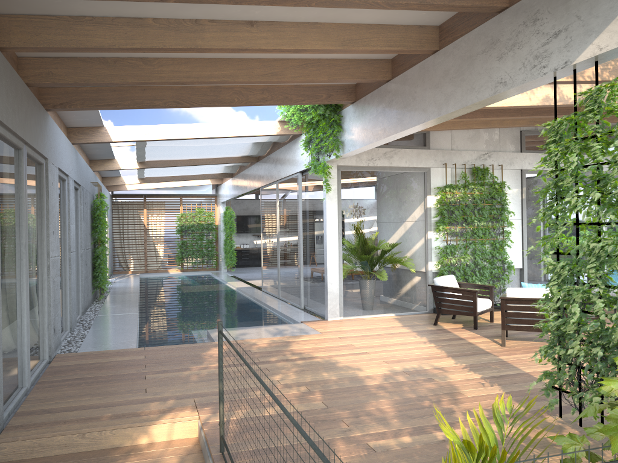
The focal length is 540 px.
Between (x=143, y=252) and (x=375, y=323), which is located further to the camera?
(x=143, y=252)

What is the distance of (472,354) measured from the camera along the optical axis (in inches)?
255

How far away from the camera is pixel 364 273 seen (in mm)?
9381

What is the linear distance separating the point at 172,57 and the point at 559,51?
3925mm

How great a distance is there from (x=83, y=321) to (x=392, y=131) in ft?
21.3

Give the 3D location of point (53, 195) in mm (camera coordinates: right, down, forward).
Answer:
(-3297, -463, 6903)

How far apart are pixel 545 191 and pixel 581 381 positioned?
148 cm

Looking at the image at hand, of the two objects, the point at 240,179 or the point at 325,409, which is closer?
the point at 325,409

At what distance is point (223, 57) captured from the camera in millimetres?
6071

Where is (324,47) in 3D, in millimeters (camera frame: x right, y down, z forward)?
(157, -1811, 5257)

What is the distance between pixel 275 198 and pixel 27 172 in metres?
7.22

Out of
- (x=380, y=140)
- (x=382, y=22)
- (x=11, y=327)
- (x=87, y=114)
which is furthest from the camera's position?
(x=87, y=114)

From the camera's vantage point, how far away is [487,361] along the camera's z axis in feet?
20.1

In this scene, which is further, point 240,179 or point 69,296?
point 240,179

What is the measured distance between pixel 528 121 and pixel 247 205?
1587 cm

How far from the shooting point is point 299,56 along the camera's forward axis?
6.28m

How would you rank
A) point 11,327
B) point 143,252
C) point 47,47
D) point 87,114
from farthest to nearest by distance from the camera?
point 143,252, point 87,114, point 11,327, point 47,47

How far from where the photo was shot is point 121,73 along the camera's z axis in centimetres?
576

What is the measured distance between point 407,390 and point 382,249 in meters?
4.59

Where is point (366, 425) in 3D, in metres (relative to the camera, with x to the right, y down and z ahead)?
(0.45, 1.52, 4.19)

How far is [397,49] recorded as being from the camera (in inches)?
217

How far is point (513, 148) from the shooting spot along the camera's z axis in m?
10.3

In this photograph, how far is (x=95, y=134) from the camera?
9.23m
